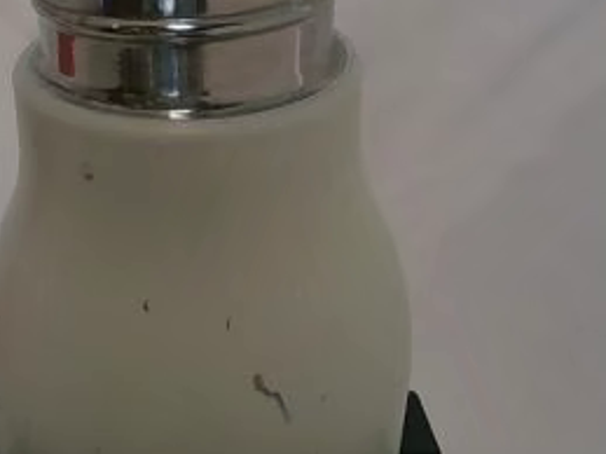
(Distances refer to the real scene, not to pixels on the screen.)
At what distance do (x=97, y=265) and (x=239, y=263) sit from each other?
0.02m

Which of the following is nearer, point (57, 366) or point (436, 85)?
point (57, 366)

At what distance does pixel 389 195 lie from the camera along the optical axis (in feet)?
1.68

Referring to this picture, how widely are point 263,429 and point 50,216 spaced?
0.04 metres

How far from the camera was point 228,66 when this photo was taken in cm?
11.3

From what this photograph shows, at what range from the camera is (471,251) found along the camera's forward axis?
50.0 cm

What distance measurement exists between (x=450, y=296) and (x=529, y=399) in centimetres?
6.4

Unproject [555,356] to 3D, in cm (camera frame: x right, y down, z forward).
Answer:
(12.4, 6.4, 49.6)

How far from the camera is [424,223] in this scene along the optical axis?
0.51 m

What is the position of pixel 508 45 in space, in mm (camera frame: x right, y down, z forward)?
(101, -90, 469)

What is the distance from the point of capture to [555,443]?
0.51 meters

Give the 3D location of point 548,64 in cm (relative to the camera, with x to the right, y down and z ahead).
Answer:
(11.8, -8.0, 46.4)

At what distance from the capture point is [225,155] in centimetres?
11.5

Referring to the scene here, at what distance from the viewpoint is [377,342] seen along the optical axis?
0.458 feet

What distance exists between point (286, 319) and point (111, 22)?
46 millimetres

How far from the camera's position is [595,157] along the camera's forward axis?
466 mm

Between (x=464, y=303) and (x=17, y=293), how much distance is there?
1.308ft

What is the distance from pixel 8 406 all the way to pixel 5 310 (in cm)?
1.5

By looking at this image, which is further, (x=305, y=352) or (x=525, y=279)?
(x=525, y=279)

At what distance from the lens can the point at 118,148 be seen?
0.11 m

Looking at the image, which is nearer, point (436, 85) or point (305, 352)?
point (305, 352)
